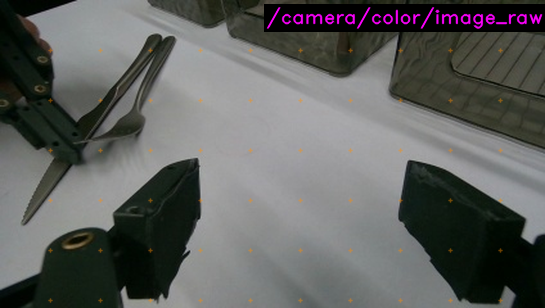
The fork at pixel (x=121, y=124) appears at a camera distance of 0.216 meters.
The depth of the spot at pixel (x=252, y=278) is 0.128 meters.
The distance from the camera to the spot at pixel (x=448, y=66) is 0.161 meters.
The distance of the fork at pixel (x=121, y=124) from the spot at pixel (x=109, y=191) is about 0.064 meters.
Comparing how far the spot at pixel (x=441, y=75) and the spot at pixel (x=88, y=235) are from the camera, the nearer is the spot at pixel (x=88, y=235).
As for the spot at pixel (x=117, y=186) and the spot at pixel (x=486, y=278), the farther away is the spot at pixel (x=117, y=186).
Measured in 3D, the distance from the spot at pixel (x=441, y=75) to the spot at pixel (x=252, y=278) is 0.157 meters.
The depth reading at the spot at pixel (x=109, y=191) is 0.175 meters.
